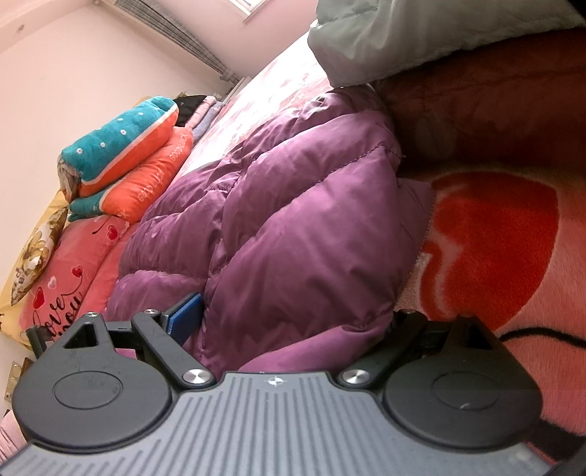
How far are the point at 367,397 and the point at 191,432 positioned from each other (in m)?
0.04

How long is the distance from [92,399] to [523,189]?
21.8cm

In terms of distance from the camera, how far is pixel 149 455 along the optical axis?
34 mm

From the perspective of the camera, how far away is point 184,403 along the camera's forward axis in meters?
0.05

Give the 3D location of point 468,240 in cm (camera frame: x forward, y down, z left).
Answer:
(14.2, -0.6, -10.7)

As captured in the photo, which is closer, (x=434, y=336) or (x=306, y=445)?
(x=306, y=445)

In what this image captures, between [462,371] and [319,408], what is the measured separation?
0.04m

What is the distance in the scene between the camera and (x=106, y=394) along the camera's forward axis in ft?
0.15

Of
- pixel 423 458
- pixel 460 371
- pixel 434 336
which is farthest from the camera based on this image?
pixel 434 336

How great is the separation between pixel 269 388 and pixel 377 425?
2.6cm

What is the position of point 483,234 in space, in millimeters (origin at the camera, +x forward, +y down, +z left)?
(135, -9, -115)

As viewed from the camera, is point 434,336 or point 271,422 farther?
point 434,336

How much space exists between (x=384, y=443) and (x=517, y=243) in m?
0.14

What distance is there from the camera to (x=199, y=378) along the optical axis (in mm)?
61

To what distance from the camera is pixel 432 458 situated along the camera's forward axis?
0.03 m

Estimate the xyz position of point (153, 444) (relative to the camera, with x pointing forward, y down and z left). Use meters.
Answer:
(0.037, 0.037, 0.027)

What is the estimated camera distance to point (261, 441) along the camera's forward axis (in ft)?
0.14

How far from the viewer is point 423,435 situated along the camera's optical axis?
0.131 feet

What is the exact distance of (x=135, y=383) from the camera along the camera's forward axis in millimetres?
52

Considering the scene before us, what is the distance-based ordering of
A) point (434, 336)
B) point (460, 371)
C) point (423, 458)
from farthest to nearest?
point (434, 336) → point (460, 371) → point (423, 458)

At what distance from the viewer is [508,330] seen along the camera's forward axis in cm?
10.1

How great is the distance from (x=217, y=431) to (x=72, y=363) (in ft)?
0.15
